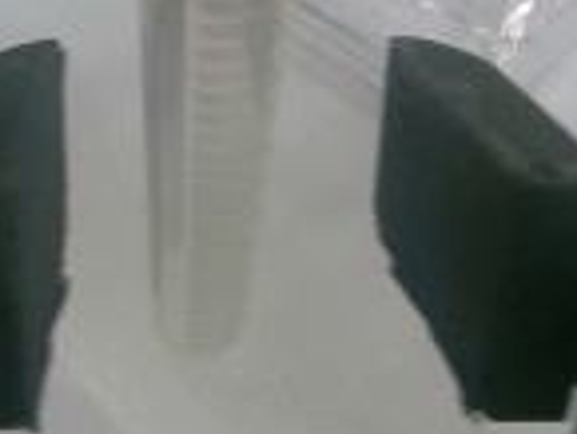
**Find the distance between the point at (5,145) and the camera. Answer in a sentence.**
Relative to the camera, the point at (5,145) sits at a depth of 0.080 m.

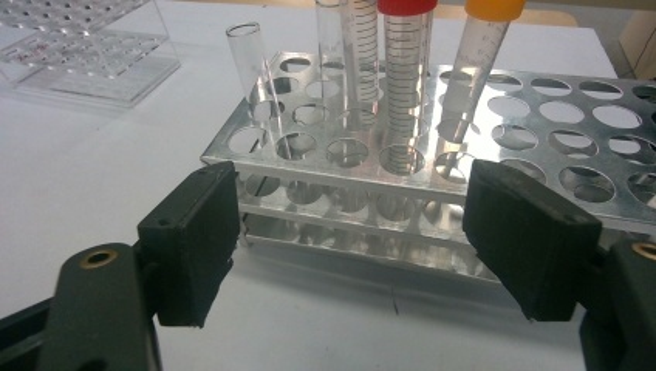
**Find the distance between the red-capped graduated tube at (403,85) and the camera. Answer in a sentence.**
Relative to the camera, the red-capped graduated tube at (403,85) sits at a depth of 0.138 m.

